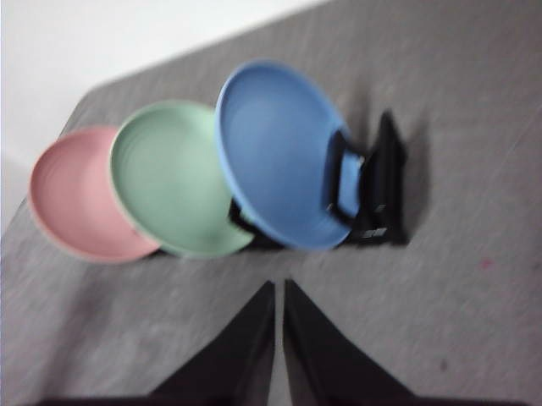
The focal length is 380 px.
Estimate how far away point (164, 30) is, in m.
0.818
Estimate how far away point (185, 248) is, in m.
0.411
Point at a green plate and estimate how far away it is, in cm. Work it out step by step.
Pixel: (172, 190)
Edge pixels: (149, 106), (197, 256)
Apparent size = sqrt((197 - 149)^2 + (256 - 106)^2) = 157 px
Physical size ≈ 18.4 cm
Depth = focal length * physical size / apparent size = 380 * 18.4 / 157 = 44.5 cm
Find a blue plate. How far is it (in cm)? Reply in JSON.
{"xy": [277, 123], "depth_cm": 39.7}
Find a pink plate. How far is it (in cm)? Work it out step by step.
Pixel: (78, 213)
Edge pixels: (63, 138), (106, 261)
Apparent size = sqrt((106 - 63)^2 + (261 - 138)^2) = 130 px
Physical size ≈ 18.2 cm
Depth = focal length * physical size / apparent size = 380 * 18.2 / 130 = 53.2 cm
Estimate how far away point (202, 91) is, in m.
0.739
